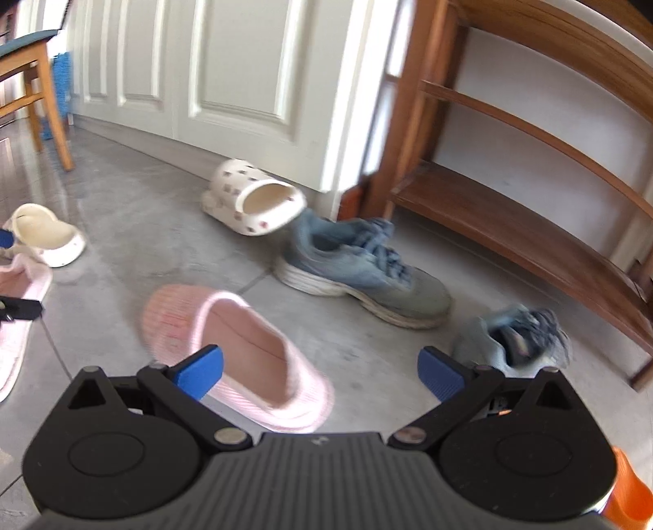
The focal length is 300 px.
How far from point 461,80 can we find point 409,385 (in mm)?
626

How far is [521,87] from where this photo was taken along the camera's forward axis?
0.46m

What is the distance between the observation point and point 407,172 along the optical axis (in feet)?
1.76

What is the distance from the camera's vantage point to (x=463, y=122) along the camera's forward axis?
579 mm

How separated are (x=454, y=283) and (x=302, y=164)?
30.4 centimetres

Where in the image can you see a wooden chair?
[49,106]

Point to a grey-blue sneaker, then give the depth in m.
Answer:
(363, 277), 0.351 m

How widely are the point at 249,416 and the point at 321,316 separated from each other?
163 millimetres

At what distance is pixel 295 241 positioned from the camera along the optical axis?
0.36 metres

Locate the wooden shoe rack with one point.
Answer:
(531, 228)

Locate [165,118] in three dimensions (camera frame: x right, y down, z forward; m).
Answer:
(-0.368, -0.360, 0.558)

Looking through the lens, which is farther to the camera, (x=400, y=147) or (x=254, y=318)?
(x=400, y=147)

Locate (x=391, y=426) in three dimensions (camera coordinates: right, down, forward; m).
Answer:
(0.065, 0.150, 0.273)

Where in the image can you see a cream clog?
[47, 235]

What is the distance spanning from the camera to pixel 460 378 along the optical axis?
0.289ft

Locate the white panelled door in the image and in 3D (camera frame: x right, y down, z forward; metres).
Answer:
(245, 82), at (-0.130, -0.313, 0.406)

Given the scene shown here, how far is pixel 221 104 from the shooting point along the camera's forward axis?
1.500 feet

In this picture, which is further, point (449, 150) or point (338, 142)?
point (449, 150)

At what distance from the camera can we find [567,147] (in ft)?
0.89

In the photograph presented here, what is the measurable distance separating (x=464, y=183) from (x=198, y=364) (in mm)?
627

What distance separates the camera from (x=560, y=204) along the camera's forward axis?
1.766 ft
